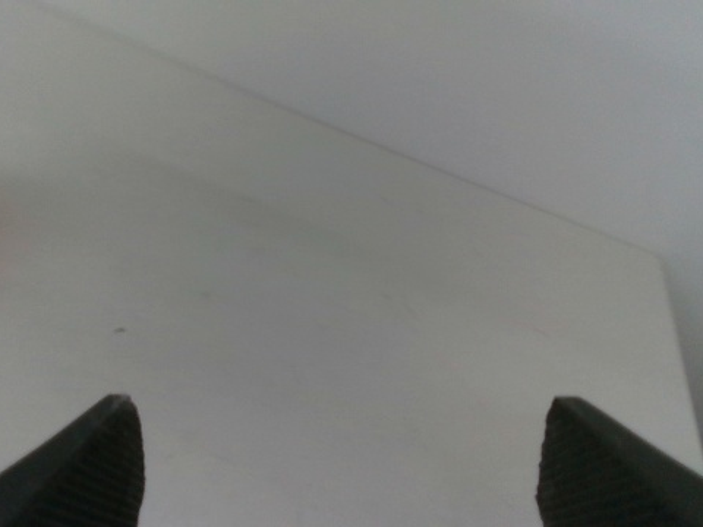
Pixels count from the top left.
[INFO] the point at (538,157) depth from viewpoint: 62 centimeters
[INFO] the point at (173,133) observed depth: 55 centimeters
[INFO] viewer distance to the point at (563,469): 11 centimeters
[INFO] 3D dist the point at (545,356) to the point at (652,233): 23 centimeters
